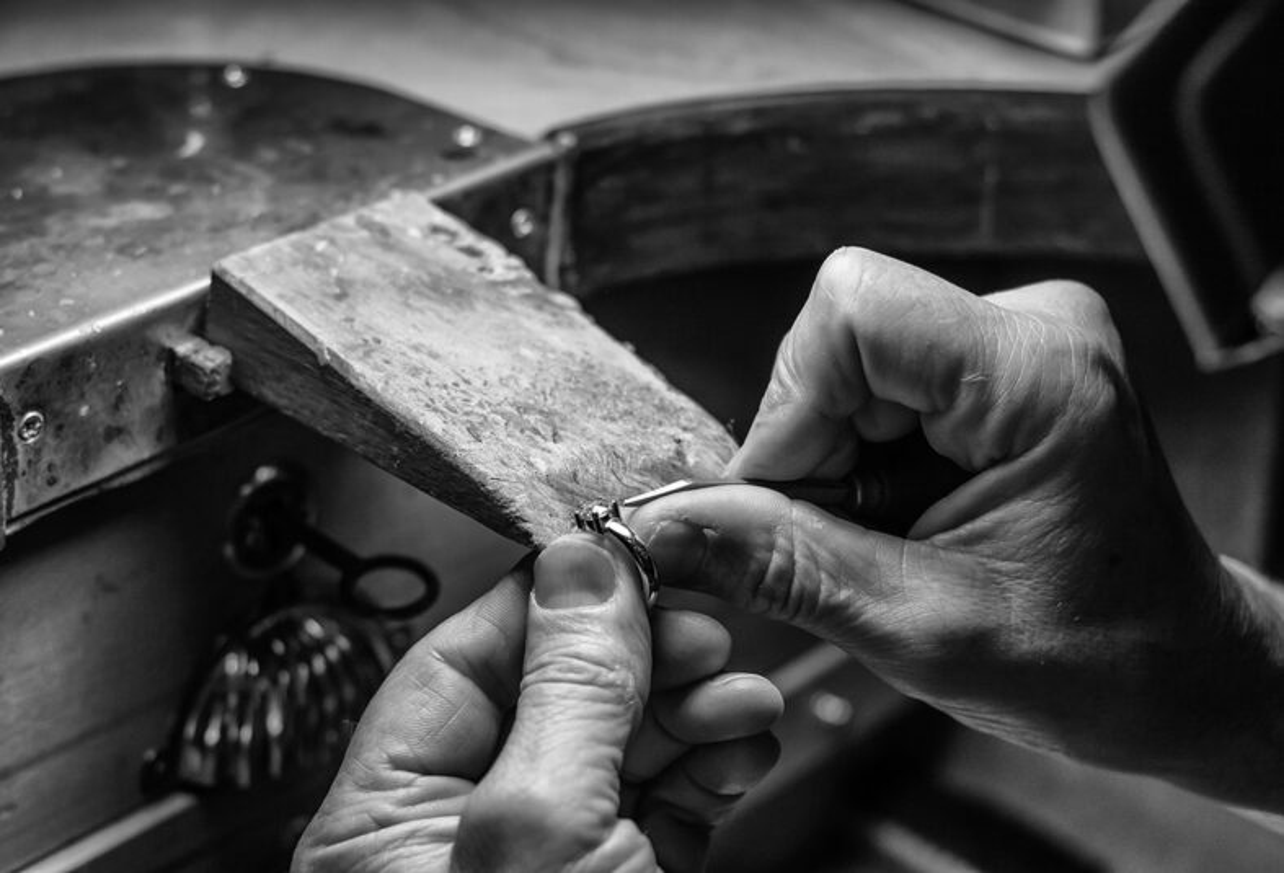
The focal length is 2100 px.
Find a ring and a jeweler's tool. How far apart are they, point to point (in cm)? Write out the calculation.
Ring: at (625, 537), depth ≈ 41.5 cm
Jeweler's tool: at (862, 490), depth ≈ 44.5 cm
Offset in the image plane ≈ 5.1 cm
Depth offset = 44.5 - 41.5 = 3.0 cm
Distance = sqrt(offset in the image plane^2 + depth offset^2) = sqrt(5.1^2 + 3.0^2) = 5.9 cm
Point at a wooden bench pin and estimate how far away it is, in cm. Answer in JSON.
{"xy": [452, 369], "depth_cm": 44.6}
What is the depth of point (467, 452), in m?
0.424
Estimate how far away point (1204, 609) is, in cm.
47.3
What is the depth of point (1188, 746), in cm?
49.3
